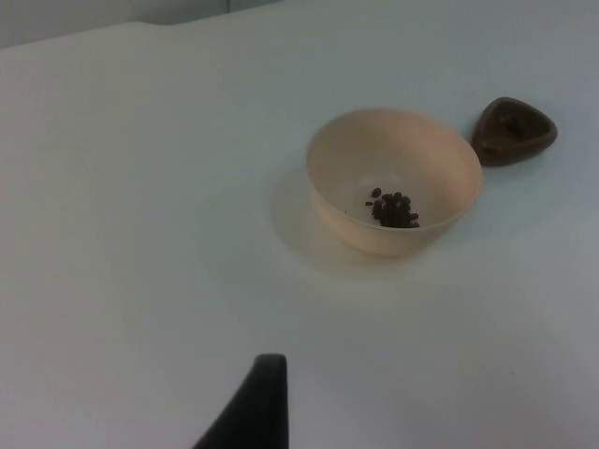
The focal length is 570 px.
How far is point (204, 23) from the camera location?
721 millimetres

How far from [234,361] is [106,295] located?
4.68 inches

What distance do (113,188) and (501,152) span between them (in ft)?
1.219

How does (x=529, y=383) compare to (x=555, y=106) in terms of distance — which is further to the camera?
(x=555, y=106)

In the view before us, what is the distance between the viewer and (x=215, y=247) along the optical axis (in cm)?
49.3

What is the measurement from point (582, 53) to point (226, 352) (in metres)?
0.586

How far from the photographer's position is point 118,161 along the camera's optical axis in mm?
555

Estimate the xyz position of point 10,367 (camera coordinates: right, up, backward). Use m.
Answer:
(-0.208, -0.094, -0.413)

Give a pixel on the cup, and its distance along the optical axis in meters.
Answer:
[505, 153], 0.564 meters

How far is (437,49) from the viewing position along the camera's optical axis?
0.709m

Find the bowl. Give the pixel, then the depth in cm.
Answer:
(337, 168), 52.4 cm

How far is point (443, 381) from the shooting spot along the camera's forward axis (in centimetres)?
42.3

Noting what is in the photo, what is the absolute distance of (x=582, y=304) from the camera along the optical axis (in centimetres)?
47.4

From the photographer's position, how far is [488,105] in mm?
641

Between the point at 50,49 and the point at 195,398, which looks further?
the point at 50,49

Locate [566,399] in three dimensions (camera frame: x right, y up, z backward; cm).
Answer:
(19.1, -11.9, -41.9)

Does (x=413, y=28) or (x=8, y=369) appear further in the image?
(x=413, y=28)

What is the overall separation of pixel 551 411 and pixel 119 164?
0.426 m

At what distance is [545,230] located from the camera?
52.5cm
